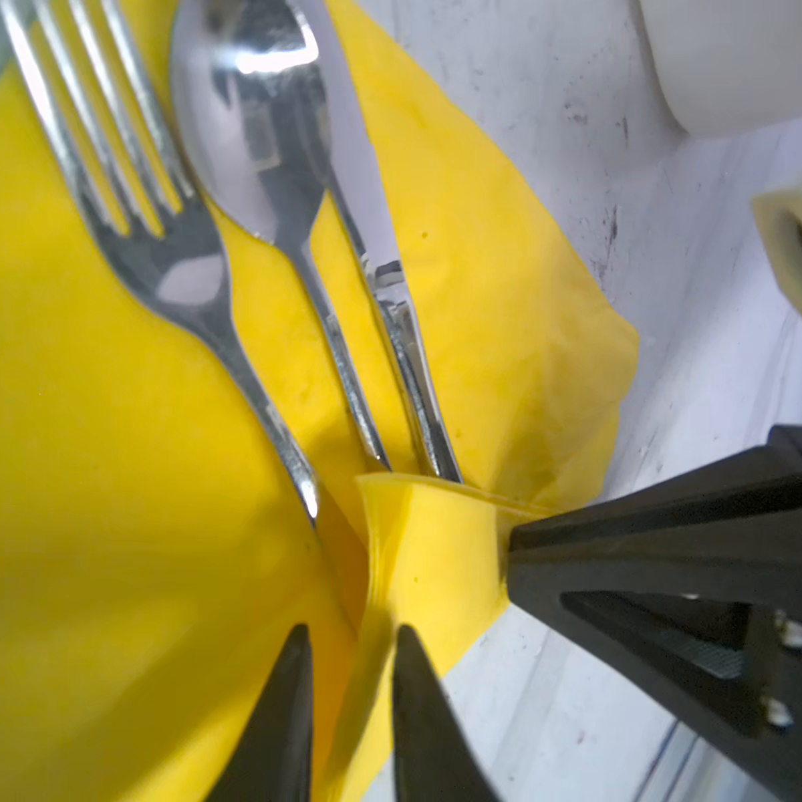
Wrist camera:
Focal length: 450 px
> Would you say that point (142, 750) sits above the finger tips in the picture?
No.
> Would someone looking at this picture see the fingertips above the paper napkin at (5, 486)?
No.
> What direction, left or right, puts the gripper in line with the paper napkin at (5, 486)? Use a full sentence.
In this image, the paper napkin at (5, 486) sits on the gripper's left.
